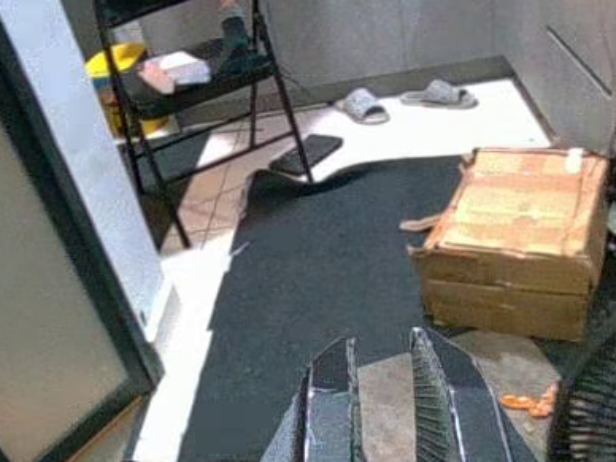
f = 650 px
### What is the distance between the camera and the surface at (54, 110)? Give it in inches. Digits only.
40.5

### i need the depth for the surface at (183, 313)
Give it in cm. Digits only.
141.9

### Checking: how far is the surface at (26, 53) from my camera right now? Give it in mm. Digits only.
977

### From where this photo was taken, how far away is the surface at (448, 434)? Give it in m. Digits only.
0.082

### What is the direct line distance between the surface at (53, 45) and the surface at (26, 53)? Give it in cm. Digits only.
8.4

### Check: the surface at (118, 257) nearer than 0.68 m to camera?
No.

